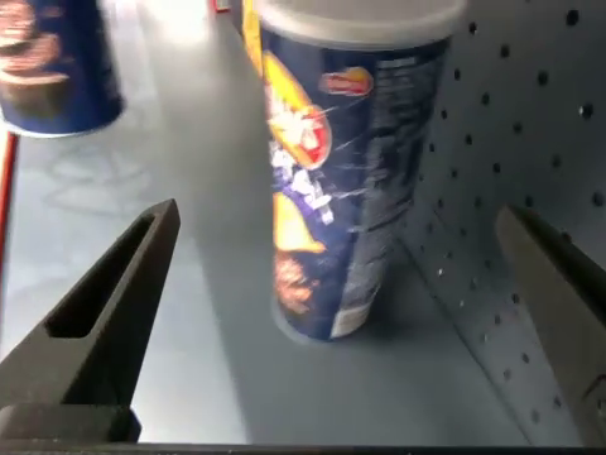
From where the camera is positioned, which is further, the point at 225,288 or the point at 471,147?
the point at 225,288

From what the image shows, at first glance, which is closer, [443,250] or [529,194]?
[529,194]

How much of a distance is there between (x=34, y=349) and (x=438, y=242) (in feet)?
0.82

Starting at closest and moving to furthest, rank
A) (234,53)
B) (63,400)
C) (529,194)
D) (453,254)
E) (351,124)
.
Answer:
(63,400), (351,124), (529,194), (453,254), (234,53)

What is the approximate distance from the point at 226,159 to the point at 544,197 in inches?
11.32

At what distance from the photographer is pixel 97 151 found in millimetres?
406

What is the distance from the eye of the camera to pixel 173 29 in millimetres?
580

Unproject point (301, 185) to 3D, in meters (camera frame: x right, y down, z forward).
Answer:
(-0.001, -0.018, 0.177)

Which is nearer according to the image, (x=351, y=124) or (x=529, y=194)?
(x=351, y=124)

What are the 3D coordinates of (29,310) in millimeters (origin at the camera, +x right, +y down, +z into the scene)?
(-191, 58, 292)

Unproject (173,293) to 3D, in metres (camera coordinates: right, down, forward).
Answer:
(-0.094, 0.049, 0.305)

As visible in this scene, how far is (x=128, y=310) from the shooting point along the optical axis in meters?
0.09

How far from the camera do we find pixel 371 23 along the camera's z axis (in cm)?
12.3

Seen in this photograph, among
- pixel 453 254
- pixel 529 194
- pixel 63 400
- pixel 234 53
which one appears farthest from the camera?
pixel 234 53

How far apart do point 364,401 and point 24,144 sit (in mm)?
391

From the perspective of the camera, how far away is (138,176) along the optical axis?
1.259 ft

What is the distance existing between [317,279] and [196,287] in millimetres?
125

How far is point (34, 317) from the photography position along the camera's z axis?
28.8cm

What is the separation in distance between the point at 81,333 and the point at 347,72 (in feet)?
0.34

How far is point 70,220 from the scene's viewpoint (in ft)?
1.14

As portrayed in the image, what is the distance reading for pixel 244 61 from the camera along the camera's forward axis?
1.739 feet

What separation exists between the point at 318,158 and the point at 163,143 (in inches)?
11.80

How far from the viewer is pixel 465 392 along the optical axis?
0.26m
